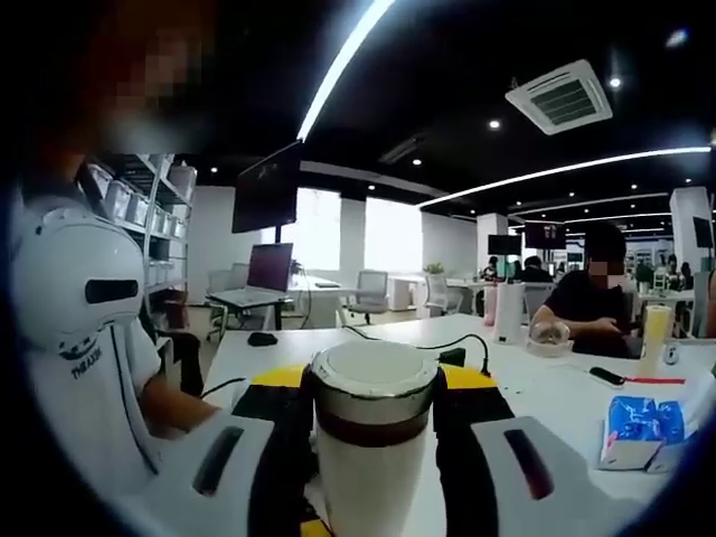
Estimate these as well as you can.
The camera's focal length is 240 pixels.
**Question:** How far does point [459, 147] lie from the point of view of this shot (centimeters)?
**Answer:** 335.6 centimeters

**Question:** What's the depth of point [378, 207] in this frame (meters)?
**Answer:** 5.590 meters

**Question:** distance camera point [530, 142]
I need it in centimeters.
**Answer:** 264.2 centimeters

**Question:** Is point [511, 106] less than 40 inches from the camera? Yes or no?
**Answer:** no

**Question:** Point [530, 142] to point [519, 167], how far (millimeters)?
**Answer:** 895 millimeters

